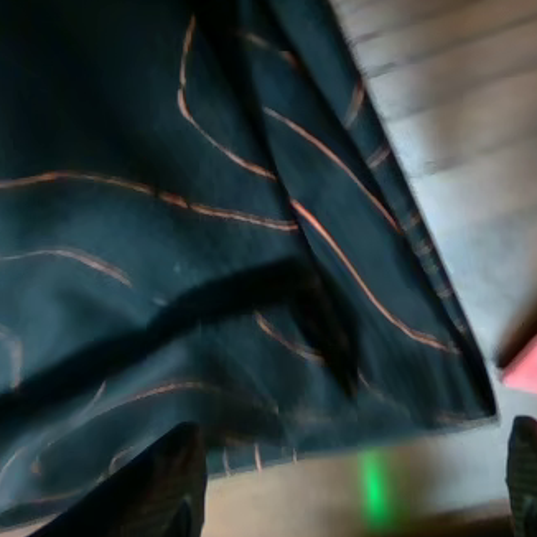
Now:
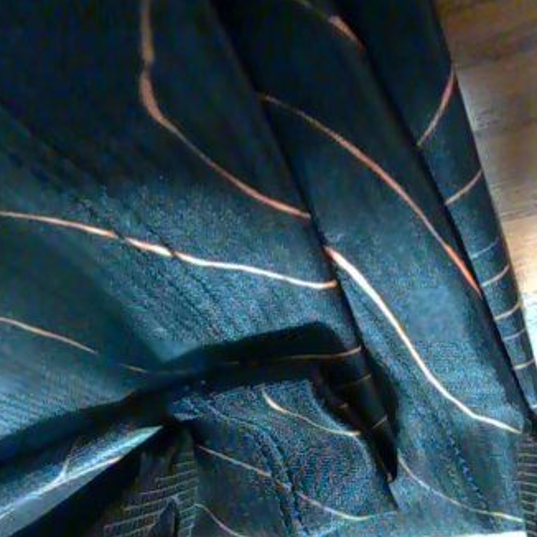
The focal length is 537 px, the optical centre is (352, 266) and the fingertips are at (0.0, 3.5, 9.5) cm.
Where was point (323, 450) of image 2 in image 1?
[300, 370]
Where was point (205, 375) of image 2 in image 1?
[209, 304]
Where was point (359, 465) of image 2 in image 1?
[328, 381]
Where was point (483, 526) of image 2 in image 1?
[430, 429]
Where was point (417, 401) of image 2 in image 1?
[368, 323]
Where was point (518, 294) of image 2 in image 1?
[431, 235]
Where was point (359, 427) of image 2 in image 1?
[327, 346]
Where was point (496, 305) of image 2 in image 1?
[416, 244]
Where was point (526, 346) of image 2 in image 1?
[444, 277]
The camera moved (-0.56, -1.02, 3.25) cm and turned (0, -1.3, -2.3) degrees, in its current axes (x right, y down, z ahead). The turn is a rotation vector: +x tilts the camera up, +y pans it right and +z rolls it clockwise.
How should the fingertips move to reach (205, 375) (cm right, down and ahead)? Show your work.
In image 1: (209, 304)
Lens distortion: small
With the camera's turn undone = (209, 304) rotated by (0, 1.3, 2.3) degrees = (221, 298)
Disparity in y = 298 - 375 = -77 px
Pixels from centre = 298 - 266 = 32 px
Depth = (focal length * move down - pixels from centre * move ahead) / disparity = (537 * (-1.02) - 32 * 3.25) / (-77) = (-547.74 - 104) / (-77) = -651.74 / (-77) = 8.5 cm
Right of the camera = (x - centre x) * depth / focal length = (205 - 352) * 8.5 / 537 = -2.3 cm
Down from the camera = (y - centre y) * depth / focal length = (375 - 266) * 8.5 / 537 = 1.7 cm
From the fingertips = (right, down, depth) - fingertips = (-2.3, 1.7, 8.5) - (0.0, 3.5, 9.5) = (-2.3, -1.8, -1.0) cm
Between the fingers? no
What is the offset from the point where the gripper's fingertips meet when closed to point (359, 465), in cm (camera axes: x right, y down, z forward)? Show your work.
In image 1: (328, 381)
Lens distortion: small
With the camera's turn undone = (328, 381) rotated by (0, 1.3, 2.3) degrees = (336, 380)
Disparity in y = 380 - 465 = -85 px
Pixels from centre = 380 - 266 = 114 px
Depth = (focal length * move down - pixels from centre * move ahead) / disparity = (537 * (-1.02) - 114 * 3.25) / (-85) = (-547.74 - 370.5) / (-85) = -918.24 / (-85) = 10.8 cm
Right of the camera = (x - centre x) * depth / focal length = (359 - 352) * 10.8 / 537 = 0.1 cm
Down from the camera = (y - centre y) * depth / focal length = (465 - 266) * 10.8 / 537 = 4.0 cm
From the fingertips = (right, down, depth) - fingertips = (0.1, 4.0, 10.8) - (0.0, 3.5, 9.5) = (0.1, 0.5, 1.3) cm
Between the fingers? maybe
